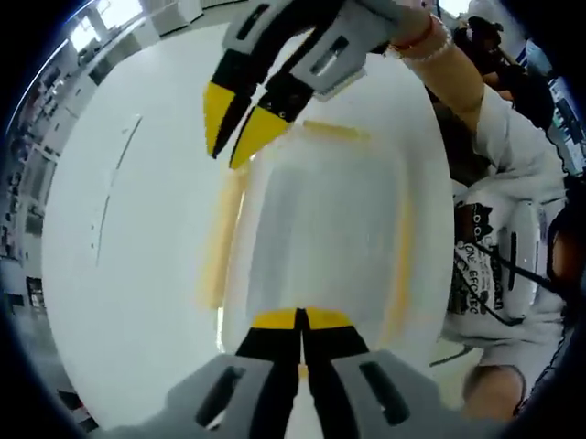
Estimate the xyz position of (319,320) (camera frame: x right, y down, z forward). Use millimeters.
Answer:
(10, 50, 85)

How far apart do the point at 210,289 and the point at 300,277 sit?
0.10 m

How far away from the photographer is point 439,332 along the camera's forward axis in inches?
7.03

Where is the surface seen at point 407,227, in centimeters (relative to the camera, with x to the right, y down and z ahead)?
(13.3, 1.0, 20.9)

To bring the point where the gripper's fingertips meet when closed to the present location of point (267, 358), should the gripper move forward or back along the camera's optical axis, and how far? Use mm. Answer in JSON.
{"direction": "back", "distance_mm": 68}

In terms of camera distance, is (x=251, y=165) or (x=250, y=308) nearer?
(x=250, y=308)

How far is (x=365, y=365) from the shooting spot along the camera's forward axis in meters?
0.05

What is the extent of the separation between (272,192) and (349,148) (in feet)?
0.37

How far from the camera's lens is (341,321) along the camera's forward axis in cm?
8.3

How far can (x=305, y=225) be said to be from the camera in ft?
0.68

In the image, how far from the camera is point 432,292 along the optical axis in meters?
0.19

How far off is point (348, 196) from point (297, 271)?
10.1 centimetres

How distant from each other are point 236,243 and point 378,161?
0.20m

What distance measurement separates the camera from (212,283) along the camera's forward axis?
0.622 feet

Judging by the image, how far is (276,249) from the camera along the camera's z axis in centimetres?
20.0

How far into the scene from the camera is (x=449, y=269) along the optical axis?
19.9cm

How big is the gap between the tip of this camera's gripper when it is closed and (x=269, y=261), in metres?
0.08

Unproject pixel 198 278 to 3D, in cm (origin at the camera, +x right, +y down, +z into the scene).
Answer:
(-11.3, 6.8, 19.0)

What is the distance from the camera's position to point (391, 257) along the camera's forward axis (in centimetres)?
20.0

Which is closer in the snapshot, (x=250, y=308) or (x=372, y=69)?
(x=250, y=308)

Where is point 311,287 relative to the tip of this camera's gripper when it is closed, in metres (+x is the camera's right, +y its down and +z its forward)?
(0.016, 0.021, 0.068)

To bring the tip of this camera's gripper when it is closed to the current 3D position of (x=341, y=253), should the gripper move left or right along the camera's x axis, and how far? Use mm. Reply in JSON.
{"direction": "right", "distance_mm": 49}

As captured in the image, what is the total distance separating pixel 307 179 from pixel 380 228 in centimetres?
10.1

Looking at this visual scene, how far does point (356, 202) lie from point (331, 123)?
0.380 ft
